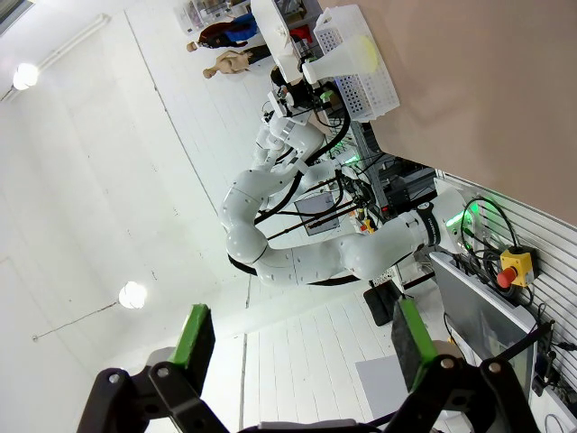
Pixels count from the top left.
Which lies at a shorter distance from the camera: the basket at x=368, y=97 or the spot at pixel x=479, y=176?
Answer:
the spot at pixel x=479, y=176
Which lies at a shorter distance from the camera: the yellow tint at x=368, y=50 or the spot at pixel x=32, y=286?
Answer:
the yellow tint at x=368, y=50
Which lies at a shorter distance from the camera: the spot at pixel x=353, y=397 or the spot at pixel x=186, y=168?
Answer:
the spot at pixel x=353, y=397
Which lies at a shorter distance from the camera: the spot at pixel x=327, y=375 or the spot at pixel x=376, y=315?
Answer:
the spot at pixel x=327, y=375
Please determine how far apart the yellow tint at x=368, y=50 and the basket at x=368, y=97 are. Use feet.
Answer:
about 0.4 feet
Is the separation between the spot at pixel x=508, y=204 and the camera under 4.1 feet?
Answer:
yes
